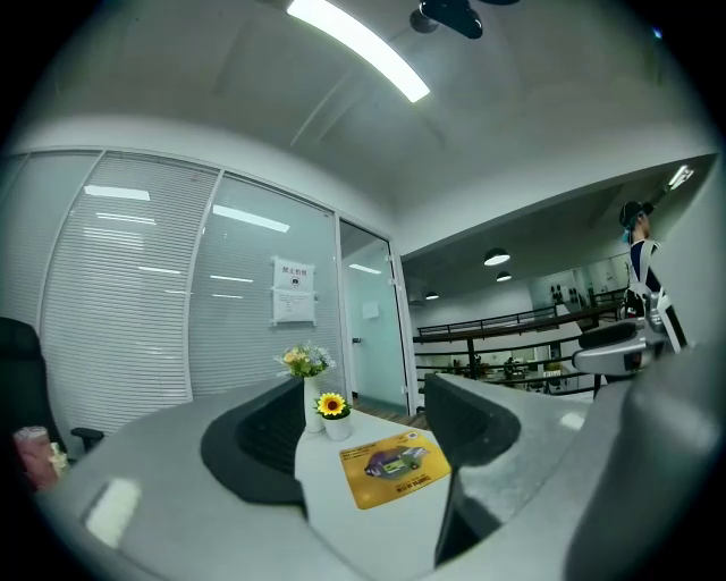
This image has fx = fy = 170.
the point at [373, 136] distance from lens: 1.77 meters.
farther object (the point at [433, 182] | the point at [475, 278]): The point at [475, 278].
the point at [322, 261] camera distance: 1.43 meters.
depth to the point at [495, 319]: 4.82 meters.
